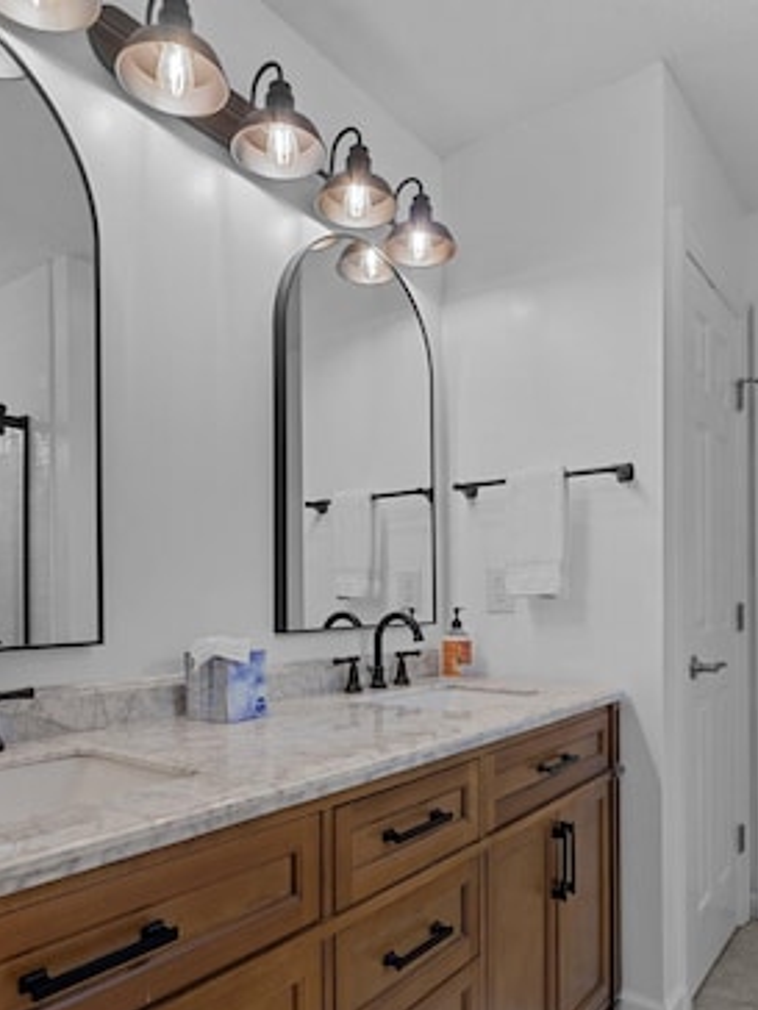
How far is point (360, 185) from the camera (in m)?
1.904
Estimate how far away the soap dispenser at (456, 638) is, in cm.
230.1
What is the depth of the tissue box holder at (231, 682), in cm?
154.5
